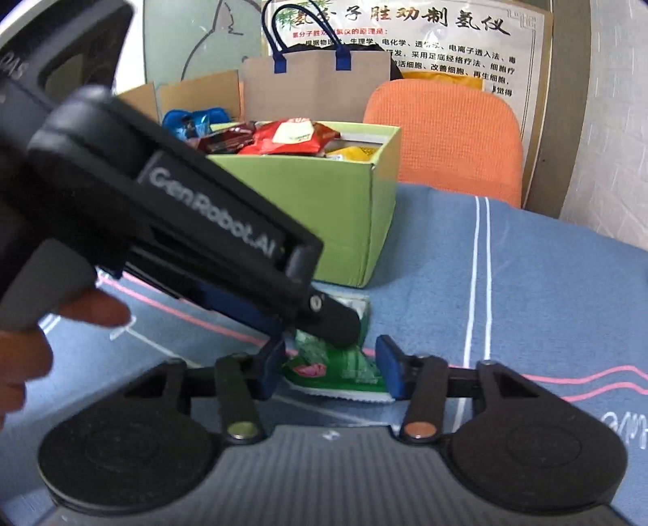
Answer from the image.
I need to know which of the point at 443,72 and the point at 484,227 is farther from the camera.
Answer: the point at 443,72
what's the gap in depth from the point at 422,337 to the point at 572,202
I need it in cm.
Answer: 52.3 centimetres
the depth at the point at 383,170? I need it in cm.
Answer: 19.8 centimetres
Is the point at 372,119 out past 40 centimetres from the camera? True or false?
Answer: true
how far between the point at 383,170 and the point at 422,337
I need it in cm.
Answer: 11.4 centimetres
